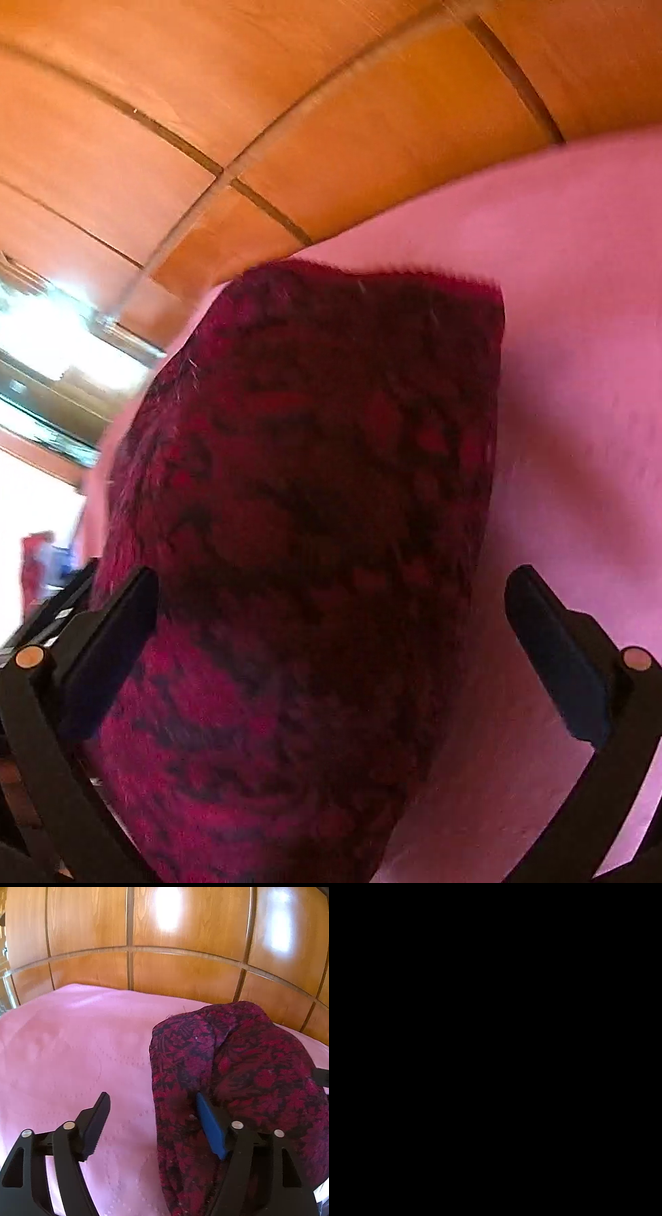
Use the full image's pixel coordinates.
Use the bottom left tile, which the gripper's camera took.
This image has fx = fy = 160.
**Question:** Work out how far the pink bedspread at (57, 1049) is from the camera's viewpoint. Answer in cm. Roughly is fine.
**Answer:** 26 cm

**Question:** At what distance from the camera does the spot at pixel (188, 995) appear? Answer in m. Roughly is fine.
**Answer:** 0.54 m

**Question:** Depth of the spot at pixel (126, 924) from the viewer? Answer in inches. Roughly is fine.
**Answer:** 15 in

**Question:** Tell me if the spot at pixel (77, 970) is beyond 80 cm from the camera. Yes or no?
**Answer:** no

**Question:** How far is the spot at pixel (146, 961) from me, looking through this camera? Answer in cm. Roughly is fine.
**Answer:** 48 cm

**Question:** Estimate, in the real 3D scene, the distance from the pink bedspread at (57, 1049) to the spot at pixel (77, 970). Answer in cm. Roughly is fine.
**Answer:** 46 cm

